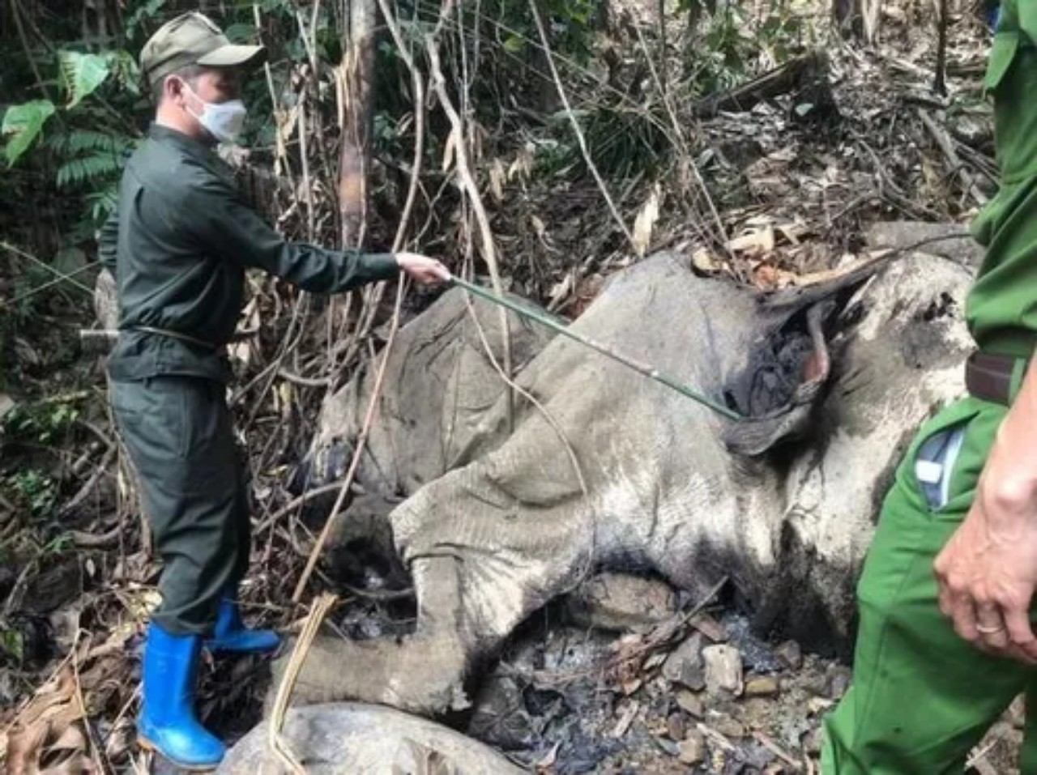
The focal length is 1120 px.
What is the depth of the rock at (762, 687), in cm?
299.8
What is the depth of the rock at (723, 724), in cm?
293.9
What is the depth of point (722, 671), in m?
3.037
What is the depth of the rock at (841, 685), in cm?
296.5
